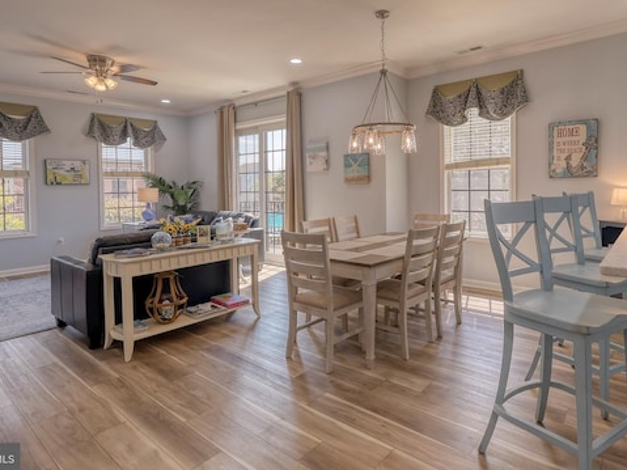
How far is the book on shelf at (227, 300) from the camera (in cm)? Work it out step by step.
Edge pixels: (212, 303), (246, 297)
Actual size ≈ 33.5 cm
Apparent size = √((246 - 212)² + (303 - 297)²) = 35 px
Focal length ≈ 400 px
Depth = focal length · actual size / apparent size = 400 · 33.5 / 35 = 382.9 cm
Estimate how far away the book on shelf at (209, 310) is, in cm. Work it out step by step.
Edge pixels: (184, 312), (226, 308)
Actual size ≈ 38.2 cm
Apparent size = √((226 - 184)² + (312 - 308)²) = 42 px
Depth = focal length · actual size / apparent size = 400 · 38.2 / 42 = 363.8 cm
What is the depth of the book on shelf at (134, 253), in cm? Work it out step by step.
Edge pixels: (113, 254), (154, 251)
Actual size ≈ 34.1 cm
Apparent size = √((154 - 113)² + (254 - 251)²) = 41 px
Depth = focal length · actual size / apparent size = 400 · 34.1 / 41 = 332.7 cm
